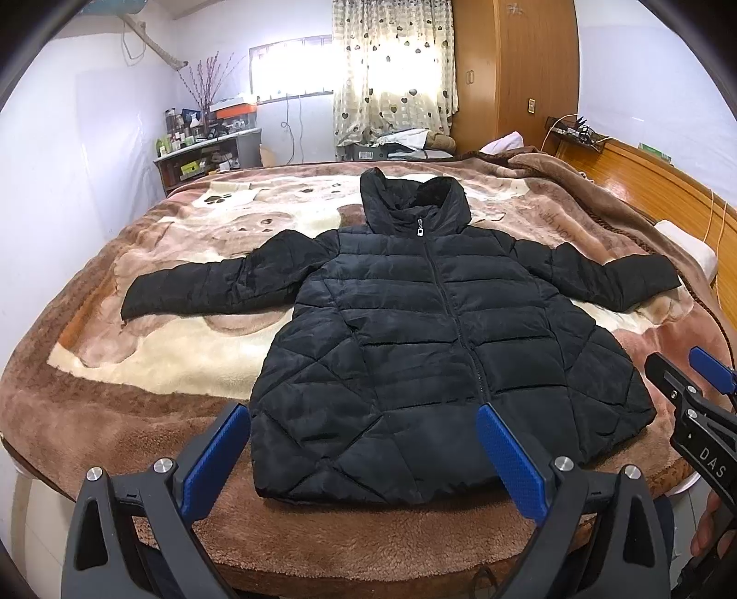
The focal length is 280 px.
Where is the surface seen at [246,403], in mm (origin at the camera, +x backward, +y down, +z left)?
(-313, 98, 142)

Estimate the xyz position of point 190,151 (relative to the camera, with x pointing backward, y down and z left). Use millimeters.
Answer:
(-1491, -1222, 1245)

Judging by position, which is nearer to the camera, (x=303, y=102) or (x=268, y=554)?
(x=268, y=554)

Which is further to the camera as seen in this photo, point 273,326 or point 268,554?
point 273,326

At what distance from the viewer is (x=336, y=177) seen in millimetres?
1052

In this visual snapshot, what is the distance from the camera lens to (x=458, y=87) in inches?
54.72

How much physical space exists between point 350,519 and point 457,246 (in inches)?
19.27

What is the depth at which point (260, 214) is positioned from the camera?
75.3cm

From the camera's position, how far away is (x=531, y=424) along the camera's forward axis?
0.794ft

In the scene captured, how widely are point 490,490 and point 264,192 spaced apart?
1.065m

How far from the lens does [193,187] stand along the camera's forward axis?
0.994 metres

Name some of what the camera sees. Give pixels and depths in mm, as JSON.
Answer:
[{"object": "black hooded puffer jacket", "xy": [429, 331], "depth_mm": 352}, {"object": "cluttered desk", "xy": [203, 152], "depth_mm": 1536}]

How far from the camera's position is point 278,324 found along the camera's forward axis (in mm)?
414

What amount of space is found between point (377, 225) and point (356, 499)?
0.512 meters

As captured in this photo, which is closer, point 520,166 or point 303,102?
point 520,166

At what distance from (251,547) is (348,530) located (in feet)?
0.287

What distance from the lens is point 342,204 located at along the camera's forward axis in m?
0.782

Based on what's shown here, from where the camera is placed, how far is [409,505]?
0.206 meters
